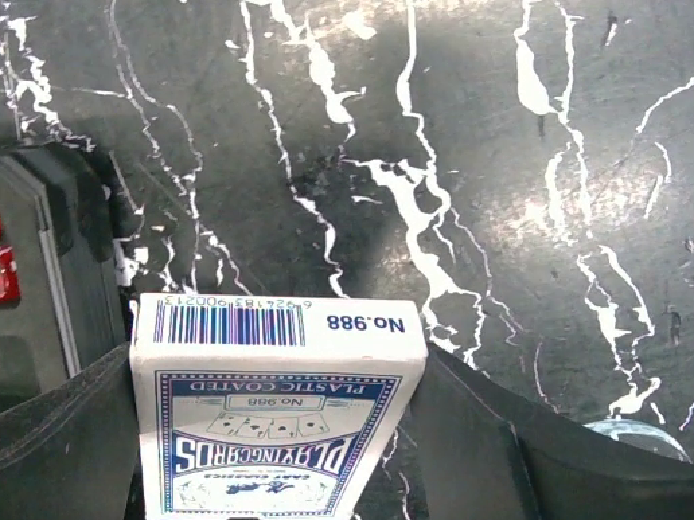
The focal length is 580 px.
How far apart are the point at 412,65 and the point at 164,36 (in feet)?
0.308

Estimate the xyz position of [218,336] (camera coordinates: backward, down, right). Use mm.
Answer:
(-123, 16, -28)

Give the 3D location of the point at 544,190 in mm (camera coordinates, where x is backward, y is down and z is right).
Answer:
(-229, -26, 73)

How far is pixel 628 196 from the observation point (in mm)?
228

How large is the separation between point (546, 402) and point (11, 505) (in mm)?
233

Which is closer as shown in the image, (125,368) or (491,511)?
(491,511)

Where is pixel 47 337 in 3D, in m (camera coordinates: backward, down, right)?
(-0.206, 0.029, -0.111)

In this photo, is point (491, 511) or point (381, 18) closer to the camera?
point (491, 511)

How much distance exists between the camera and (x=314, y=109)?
225 millimetres

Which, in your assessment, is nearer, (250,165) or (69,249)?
(69,249)

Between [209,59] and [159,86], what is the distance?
23 mm

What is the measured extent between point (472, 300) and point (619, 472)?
7.12 inches

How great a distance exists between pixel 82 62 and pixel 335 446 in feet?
0.587

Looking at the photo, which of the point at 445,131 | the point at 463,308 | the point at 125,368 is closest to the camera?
the point at 125,368

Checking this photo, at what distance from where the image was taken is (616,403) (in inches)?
10.10

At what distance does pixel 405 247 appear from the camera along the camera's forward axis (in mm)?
240

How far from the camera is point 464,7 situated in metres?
0.210

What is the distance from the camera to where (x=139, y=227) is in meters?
0.246

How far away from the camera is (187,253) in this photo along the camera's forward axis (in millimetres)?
248

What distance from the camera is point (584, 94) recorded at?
217 millimetres

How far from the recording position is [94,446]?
96mm

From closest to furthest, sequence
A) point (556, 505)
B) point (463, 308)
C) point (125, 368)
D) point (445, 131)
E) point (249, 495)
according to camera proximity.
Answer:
point (556, 505) → point (125, 368) → point (249, 495) → point (445, 131) → point (463, 308)

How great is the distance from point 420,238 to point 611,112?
0.080 metres
